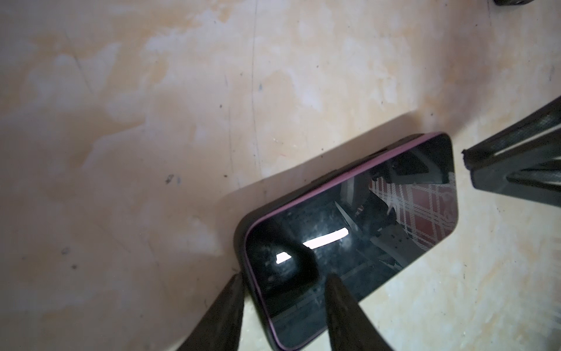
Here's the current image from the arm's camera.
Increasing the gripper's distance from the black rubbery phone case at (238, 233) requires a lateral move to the right.
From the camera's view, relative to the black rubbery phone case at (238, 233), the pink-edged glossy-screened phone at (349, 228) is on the right.
